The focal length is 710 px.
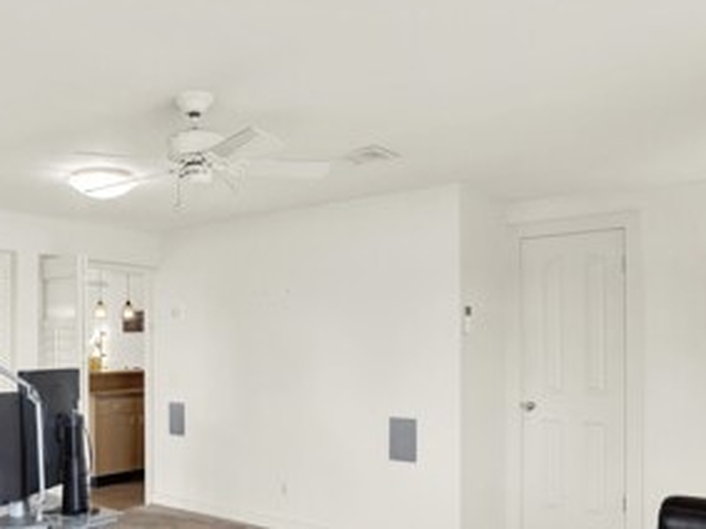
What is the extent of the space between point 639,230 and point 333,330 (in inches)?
80.5

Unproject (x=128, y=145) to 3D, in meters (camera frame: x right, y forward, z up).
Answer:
(-1.12, 3.48, 0.59)

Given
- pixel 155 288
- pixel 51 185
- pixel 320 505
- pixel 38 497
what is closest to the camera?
pixel 38 497

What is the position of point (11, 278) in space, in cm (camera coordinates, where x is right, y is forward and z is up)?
(-250, 488, -8)

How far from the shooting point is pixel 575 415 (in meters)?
5.20

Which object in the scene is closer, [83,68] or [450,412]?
[83,68]

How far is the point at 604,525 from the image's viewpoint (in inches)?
199

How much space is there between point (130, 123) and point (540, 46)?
1653 millimetres

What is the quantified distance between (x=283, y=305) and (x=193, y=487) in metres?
1.77

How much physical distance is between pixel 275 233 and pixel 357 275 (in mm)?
778

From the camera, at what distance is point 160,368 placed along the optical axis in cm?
596

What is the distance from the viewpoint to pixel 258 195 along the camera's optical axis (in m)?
4.84

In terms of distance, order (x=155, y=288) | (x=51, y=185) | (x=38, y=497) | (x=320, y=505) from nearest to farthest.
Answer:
1. (x=38, y=497)
2. (x=51, y=185)
3. (x=320, y=505)
4. (x=155, y=288)

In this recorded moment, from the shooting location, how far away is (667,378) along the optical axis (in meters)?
4.99

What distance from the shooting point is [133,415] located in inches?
270

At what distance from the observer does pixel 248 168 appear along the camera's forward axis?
307 centimetres

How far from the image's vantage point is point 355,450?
4.97m

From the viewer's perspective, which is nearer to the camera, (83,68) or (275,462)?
(83,68)

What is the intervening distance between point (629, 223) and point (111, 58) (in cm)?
376

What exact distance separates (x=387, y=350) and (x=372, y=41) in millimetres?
2712

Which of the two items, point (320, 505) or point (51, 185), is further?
point (320, 505)

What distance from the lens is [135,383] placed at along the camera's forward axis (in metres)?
7.05

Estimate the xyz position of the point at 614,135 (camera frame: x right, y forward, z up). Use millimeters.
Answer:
(1208, 3898, 591)
